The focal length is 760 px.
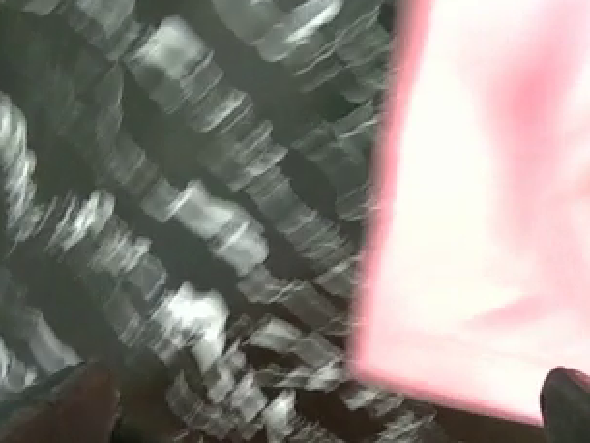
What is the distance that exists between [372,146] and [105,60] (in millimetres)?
143

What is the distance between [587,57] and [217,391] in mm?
234

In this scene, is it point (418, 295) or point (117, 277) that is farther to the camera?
point (117, 277)

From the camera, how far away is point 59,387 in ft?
0.400

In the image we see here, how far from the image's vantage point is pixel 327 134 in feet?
1.034

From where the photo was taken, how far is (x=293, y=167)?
1.074 feet

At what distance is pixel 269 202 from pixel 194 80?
0.209ft

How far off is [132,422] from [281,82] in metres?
0.213

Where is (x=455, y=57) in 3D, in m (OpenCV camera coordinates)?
(0.059, -0.060, 0.281)

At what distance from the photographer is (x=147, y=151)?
36.8cm

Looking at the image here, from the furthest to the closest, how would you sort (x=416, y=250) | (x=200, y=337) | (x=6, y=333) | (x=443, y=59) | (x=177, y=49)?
1. (x=6, y=333)
2. (x=200, y=337)
3. (x=177, y=49)
4. (x=416, y=250)
5. (x=443, y=59)

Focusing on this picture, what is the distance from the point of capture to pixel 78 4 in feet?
1.211

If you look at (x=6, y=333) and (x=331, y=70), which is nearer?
(x=331, y=70)

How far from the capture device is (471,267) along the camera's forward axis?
295 millimetres

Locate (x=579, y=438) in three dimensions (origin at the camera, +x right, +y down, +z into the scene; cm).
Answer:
(4.9, 3.7, 12.3)

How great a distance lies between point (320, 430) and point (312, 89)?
6.19 inches

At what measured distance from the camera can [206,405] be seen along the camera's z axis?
0.386 m

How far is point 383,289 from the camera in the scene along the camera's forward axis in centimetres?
31.7

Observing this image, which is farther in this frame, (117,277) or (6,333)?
(6,333)

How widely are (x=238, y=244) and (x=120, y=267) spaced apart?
78mm

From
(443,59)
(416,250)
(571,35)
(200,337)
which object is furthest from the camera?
(200,337)

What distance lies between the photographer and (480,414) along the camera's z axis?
1.006ft

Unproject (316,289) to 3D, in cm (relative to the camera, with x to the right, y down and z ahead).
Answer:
(1.0, 3.0, 33.5)
